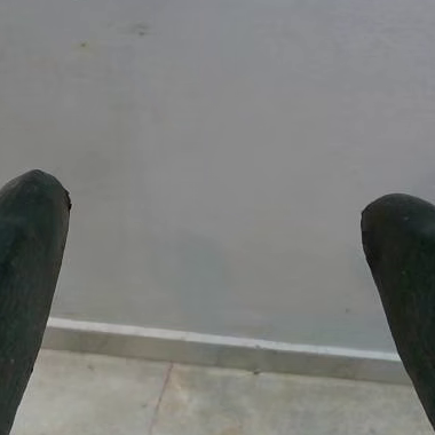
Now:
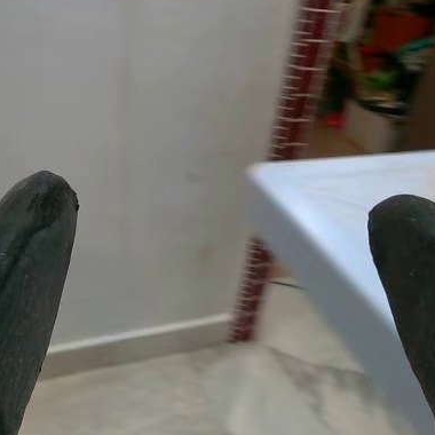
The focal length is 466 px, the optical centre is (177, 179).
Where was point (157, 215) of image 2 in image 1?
out of view
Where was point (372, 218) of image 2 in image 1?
on the gripper
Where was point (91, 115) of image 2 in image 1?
out of view
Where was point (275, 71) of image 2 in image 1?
out of view
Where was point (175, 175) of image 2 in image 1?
out of view
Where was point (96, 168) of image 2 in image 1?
[421, 177]
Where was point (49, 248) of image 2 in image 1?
on the gripper
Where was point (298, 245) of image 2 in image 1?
out of view
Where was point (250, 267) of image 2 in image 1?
out of view
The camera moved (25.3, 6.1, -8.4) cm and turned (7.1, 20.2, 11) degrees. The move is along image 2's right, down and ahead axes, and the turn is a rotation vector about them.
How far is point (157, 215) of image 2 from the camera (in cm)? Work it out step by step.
Same point in image 1: out of view, so can't triangulate
Depth ≈ 92.5 cm
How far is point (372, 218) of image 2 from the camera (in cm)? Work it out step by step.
Same point in image 1: it moves with the camera, so can't triangulate
Depth ≈ 10.2 cm
